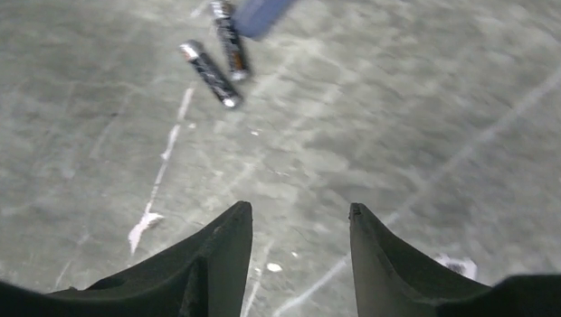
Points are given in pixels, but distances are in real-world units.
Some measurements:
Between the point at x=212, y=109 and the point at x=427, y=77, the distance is five inches.
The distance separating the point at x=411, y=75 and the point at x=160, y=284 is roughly seven inches.
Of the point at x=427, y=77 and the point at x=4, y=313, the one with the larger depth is the point at x=427, y=77.
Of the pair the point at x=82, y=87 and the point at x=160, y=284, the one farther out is the point at x=82, y=87.
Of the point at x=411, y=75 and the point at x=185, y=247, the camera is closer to the point at x=185, y=247.
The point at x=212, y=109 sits nine inches from the camera.
